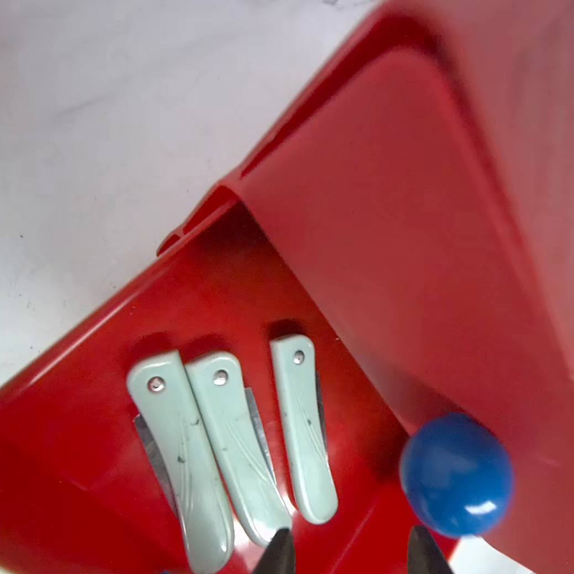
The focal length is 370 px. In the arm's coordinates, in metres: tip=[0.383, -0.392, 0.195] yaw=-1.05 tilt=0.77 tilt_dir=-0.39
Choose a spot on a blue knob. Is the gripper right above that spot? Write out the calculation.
Blue knob: pixel (455, 475)
Where the gripper would land: (216, 449)
Offset right in the image: about 0.024 m
Offset up in the image: about 0.016 m (measured in the arm's xy plane; from this camera angle, the point appears below the landing spot)
Image right, in the arm's axes = (cos(yaw), sin(yaw)) = (cos(-1.05), sin(-1.05)) = (0.498, -0.867)
Image up, in the arm's axes = (-sin(yaw), cos(yaw)) = (0.867, 0.498)
Move = offset right * image right + offset up * image up = 0.024 * (0.498, -0.867) + 0.016 * (0.867, 0.498) = (0.026, -0.013) m
New position = tip + move = (0.383, -0.392) + (0.026, -0.013) = (0.409, -0.405) m
Distance to move = sqrt(0.026^2 + (-0.013)^2) = 0.029 m
Lined up (within 0.02 m)? 0.029 >= 0.02, so no
